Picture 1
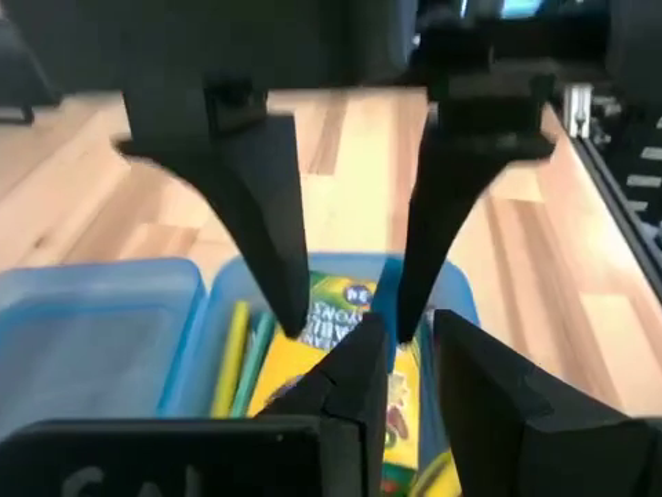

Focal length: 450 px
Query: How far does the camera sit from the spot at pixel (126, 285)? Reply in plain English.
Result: The camera is 0.270 metres from the spot at pixel (126, 285).
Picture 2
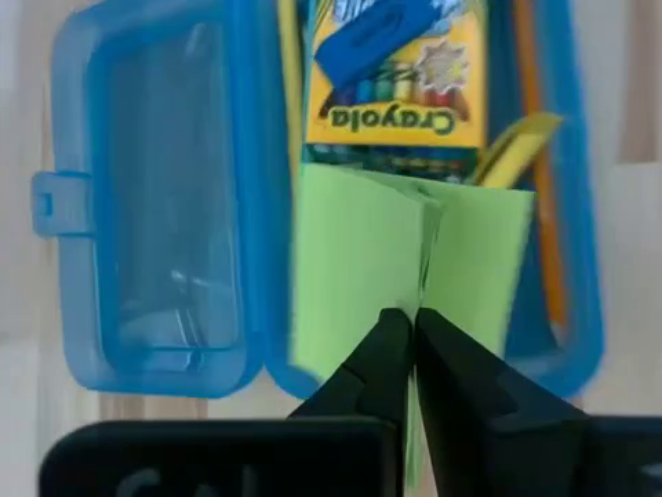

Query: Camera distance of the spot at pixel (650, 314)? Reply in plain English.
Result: Its depth is about 0.177 metres.
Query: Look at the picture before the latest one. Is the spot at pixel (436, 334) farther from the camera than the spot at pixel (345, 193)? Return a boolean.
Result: false
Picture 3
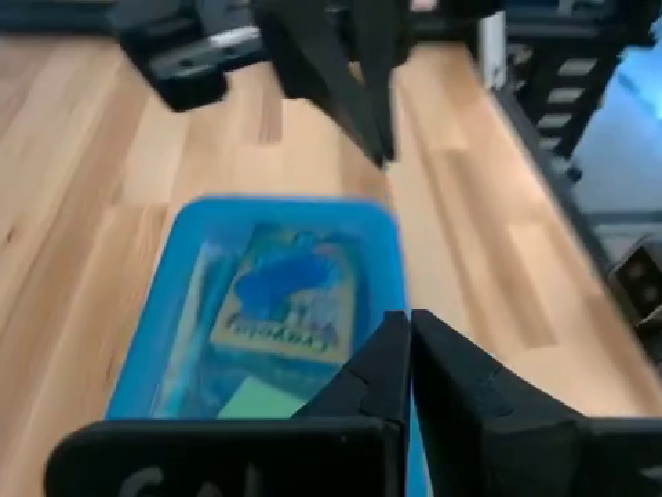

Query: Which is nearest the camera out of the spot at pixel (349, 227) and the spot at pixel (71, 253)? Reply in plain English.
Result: Closer: the spot at pixel (349, 227)
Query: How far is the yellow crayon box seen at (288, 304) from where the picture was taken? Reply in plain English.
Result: The camera is 0.251 metres from the yellow crayon box seen at (288, 304).
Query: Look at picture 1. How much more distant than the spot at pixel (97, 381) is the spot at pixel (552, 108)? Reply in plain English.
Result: Just about 0.252 metres.
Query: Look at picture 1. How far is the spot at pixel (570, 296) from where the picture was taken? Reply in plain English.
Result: 0.286 metres or so.
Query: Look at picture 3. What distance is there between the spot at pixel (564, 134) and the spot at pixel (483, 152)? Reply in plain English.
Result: approx 0.360 metres
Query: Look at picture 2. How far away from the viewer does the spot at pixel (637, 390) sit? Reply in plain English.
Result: Close to 0.178 metres.
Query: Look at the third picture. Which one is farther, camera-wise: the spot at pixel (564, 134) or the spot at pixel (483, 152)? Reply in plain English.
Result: The spot at pixel (564, 134) is farther.
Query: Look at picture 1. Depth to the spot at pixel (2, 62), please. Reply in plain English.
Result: Maybe 0.110 metres.
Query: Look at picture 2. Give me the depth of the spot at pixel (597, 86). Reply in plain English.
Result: Roughly 0.186 metres from the viewpoint.
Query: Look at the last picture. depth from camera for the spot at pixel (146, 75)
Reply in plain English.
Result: Roughly 0.209 metres from the viewpoint.
